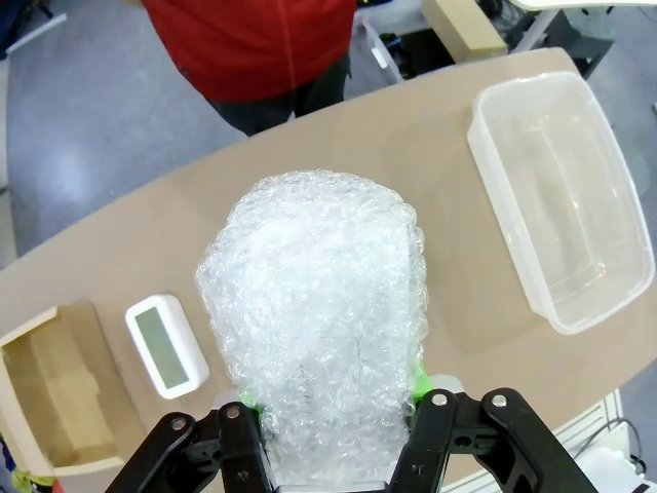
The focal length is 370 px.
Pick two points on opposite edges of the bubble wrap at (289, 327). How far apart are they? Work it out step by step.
True size: about 6.5 cm
Endpoints: (213, 327), (425, 327)
Apparent size = 425 - 213 = 212 px
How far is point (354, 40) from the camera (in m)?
1.432
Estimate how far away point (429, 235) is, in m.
0.502
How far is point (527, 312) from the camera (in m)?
0.492
